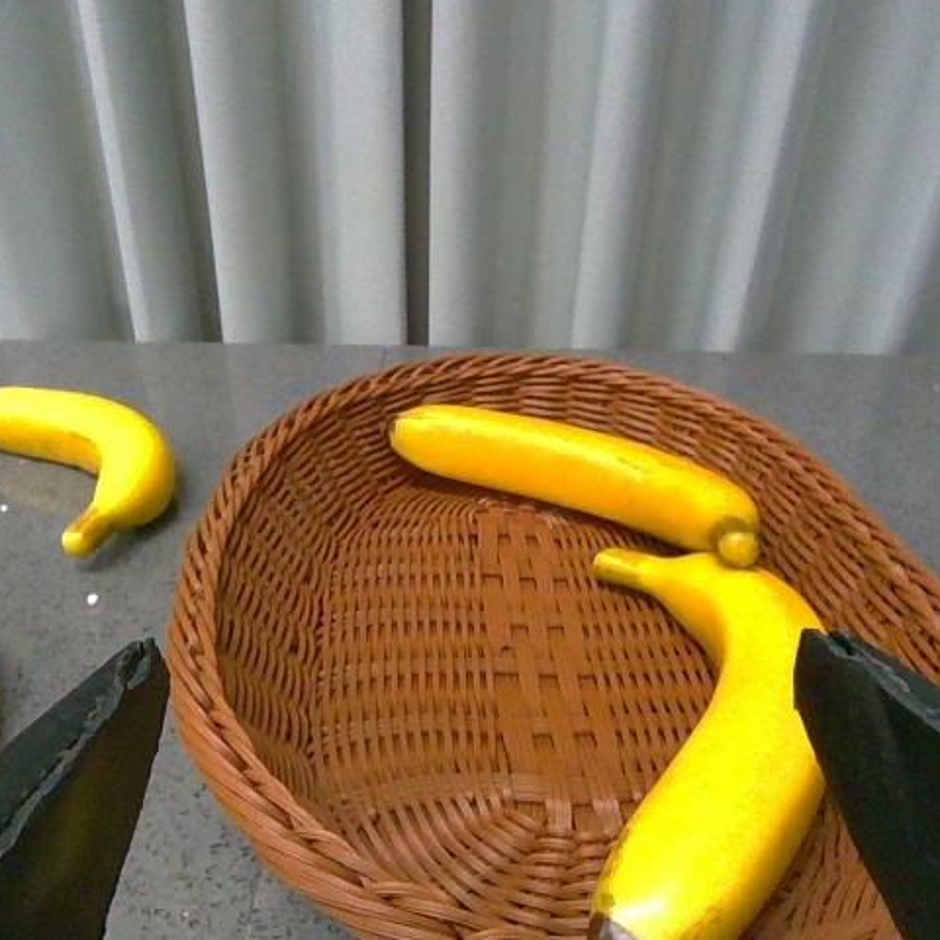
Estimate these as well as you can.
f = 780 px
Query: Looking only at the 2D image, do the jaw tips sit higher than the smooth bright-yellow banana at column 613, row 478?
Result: No.
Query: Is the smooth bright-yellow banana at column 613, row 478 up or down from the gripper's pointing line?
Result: Move the gripper down.
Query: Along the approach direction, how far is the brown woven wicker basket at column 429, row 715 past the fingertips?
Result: 0.128 meters ahead.
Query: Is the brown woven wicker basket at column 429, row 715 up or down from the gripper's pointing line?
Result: Shift down.
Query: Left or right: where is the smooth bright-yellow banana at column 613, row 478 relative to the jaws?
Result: That's right.
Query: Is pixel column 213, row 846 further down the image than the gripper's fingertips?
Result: Yes.
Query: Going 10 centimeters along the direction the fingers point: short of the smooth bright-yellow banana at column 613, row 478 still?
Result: Yes
